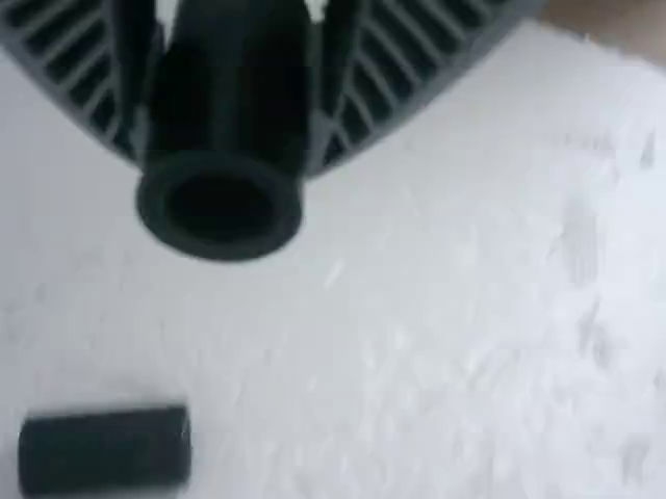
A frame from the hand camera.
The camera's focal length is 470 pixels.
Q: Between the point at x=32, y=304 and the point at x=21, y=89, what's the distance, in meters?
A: Close to 0.116 m.
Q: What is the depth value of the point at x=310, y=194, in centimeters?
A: Looks like 23.9 cm.
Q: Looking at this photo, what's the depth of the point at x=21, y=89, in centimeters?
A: About 22.9 cm.
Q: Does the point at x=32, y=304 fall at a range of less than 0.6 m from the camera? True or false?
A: true
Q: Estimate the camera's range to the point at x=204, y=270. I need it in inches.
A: Its depth is about 10.0 in.
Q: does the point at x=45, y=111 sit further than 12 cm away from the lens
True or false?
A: true
